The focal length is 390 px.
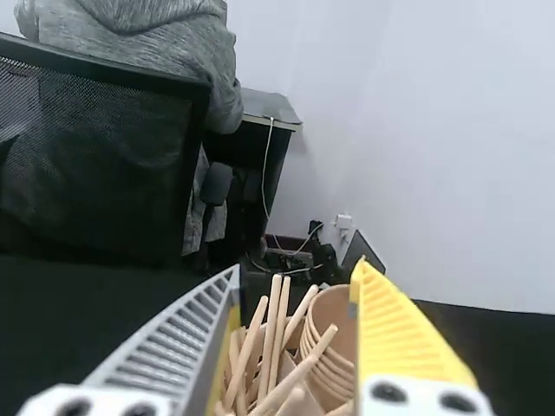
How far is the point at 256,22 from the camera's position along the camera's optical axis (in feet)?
5.373

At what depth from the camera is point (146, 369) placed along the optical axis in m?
0.082

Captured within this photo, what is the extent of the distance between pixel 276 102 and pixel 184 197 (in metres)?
0.985

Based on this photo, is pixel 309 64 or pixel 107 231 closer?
pixel 107 231

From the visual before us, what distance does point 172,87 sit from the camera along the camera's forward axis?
70.2 centimetres

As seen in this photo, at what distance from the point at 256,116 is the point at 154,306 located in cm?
115.2

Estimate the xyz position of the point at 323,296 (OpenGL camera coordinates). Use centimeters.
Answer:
(3.7, -6.2, -26.1)

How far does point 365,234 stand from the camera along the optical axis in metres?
1.463

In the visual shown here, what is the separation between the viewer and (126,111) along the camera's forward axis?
706 mm

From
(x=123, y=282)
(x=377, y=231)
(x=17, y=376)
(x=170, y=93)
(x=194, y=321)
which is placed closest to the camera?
(x=194, y=321)

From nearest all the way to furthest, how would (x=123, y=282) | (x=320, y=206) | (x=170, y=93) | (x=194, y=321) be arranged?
1. (x=194, y=321)
2. (x=123, y=282)
3. (x=170, y=93)
4. (x=320, y=206)

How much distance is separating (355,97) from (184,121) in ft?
3.540

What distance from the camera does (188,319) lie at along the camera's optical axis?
9.8cm

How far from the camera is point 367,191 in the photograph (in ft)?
4.852

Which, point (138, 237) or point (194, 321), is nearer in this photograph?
point (194, 321)

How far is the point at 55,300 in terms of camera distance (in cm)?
45.2

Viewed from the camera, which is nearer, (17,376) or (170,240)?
(17,376)

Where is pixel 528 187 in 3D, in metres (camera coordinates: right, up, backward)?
(0.574, 0.034, -0.871)

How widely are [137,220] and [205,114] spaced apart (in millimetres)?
270

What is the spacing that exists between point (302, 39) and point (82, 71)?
1163mm

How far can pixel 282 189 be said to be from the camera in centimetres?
185.4

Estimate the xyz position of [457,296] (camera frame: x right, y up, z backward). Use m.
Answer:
(0.488, -0.241, -1.020)

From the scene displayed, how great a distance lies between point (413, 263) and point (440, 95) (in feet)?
1.647
